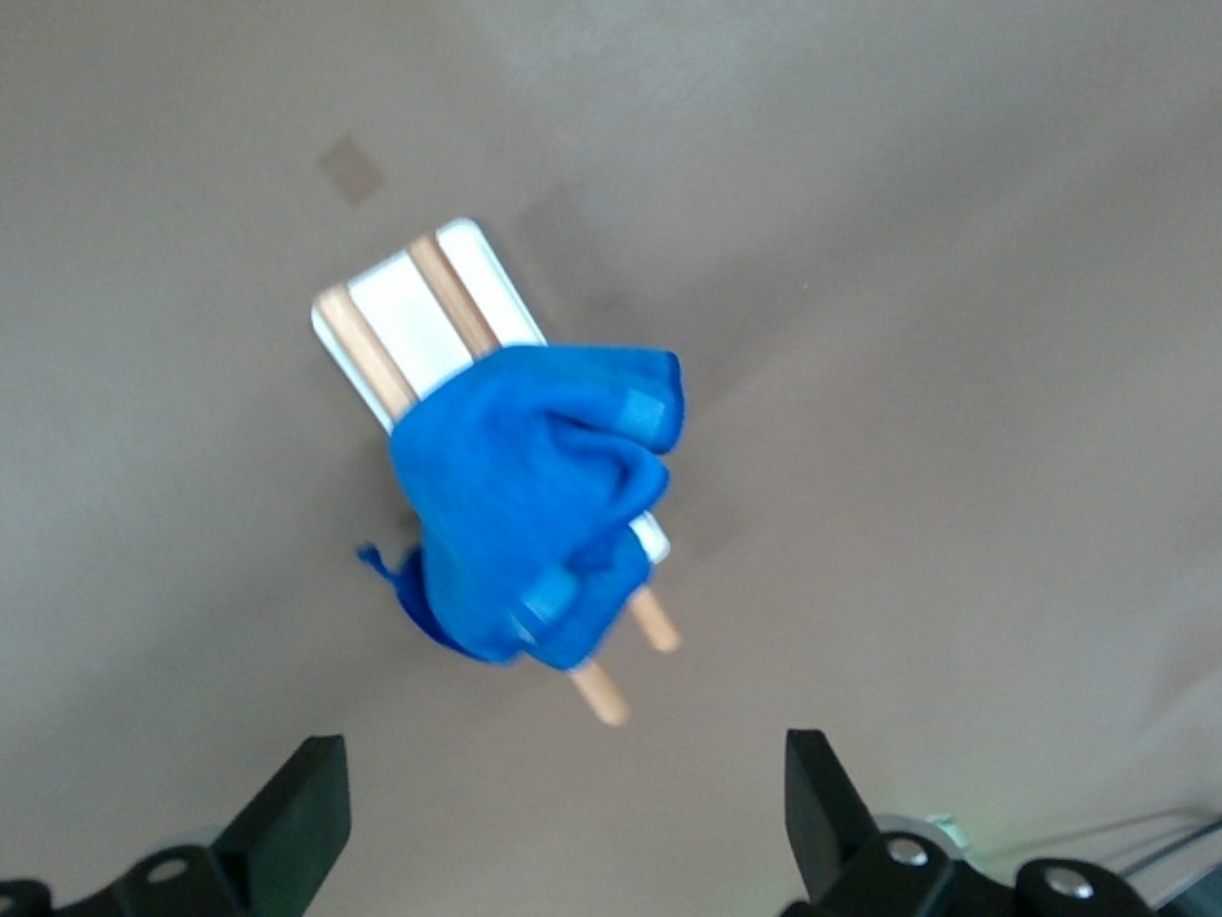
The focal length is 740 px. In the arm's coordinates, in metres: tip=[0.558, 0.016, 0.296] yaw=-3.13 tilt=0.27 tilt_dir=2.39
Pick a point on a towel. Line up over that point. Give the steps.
Towel: pixel (533, 507)
Spot straight below the gripper: (520, 525)
Offset right in the image ~ 0.006 m
Offset up in the image ~ 0.008 m
Image right, in the arm's axes = (cos(yaw), sin(yaw)) = (cos(-3.13), sin(-3.13)) = (-1.000, -0.012)
Image up, in the arm's axes = (-sin(yaw), cos(yaw)) = (0.012, -1.000)
Move = offset right * image right + offset up * image up = 0.006 * (-1.000, -0.012) + 0.008 * (0.012, -1.000) = (-0.006, -0.008) m
Goal = tip + move = (0.558, 0.016) + (-0.006, -0.008) = (0.552, 0.008) m
Length of the move = sqrt((-0.006)**2 + (-0.008)**2) = 0.010 m
Lined up to begin with (within 0.02 m)? 0.010 < 0.02, so yes
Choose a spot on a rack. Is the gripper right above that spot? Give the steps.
Rack: pixel (405, 306)
Spot straight below the gripper: (520, 525)
Offset right in the image ~ -0.048 m
Offset up in the image ~ 0.081 m
Image right, in the arm's axes = (cos(yaw), sin(yaw)) = (cos(-3.13), sin(-3.13)) = (-1.000, -0.012)
Image up, in the arm's axes = (-sin(yaw), cos(yaw)) = (0.012, -1.000)
Move = offset right * image right + offset up * image up = -0.048 * (-1.000, -0.012) + 0.081 * (0.012, -1.000) = (0.049, -0.080) m
Goal = tip + move = (0.558, 0.016) + (0.049, -0.080) = (0.607, -0.064) m
Length of the move = sqrt(0.049**2 + (-0.080)**2) = 0.094 m
Lined up (within 0.02 m)? 0.094 >= 0.02, so no
